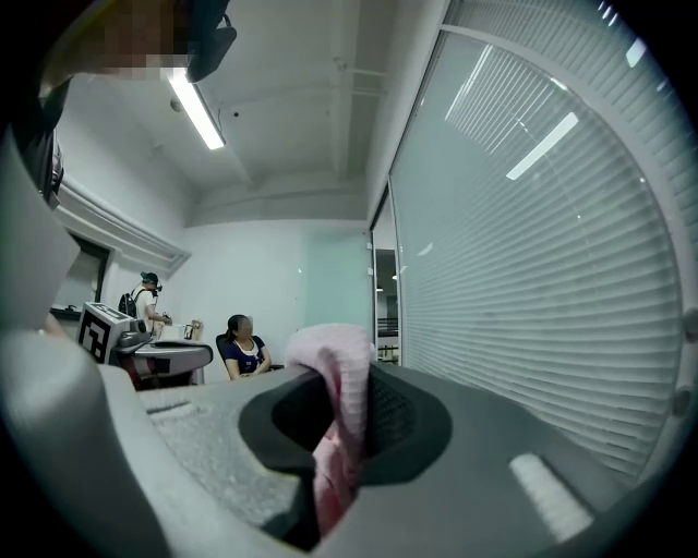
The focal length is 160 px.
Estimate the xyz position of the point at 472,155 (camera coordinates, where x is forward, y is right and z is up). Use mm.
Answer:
(405, 433, 428)

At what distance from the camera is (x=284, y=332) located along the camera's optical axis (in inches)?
73.96

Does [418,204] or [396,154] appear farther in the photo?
[396,154]

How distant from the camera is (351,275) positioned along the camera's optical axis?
6.709 feet

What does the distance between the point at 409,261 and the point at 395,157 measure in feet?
2.888

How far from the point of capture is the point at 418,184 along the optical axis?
809mm

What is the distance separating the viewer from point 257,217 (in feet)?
7.398

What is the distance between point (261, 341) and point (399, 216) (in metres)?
1.754

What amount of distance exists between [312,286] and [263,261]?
0.779 metres

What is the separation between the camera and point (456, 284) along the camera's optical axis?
1.815 feet

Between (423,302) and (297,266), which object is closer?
(423,302)

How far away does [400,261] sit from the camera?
105.6cm

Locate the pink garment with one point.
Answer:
[334, 364]

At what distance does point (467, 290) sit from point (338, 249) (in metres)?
1.764

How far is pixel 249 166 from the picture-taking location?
214.2 cm

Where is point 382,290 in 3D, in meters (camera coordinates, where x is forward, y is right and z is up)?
(2.304, 0.490, -0.171)

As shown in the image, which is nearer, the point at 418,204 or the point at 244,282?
the point at 418,204

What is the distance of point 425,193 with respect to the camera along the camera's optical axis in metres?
0.746
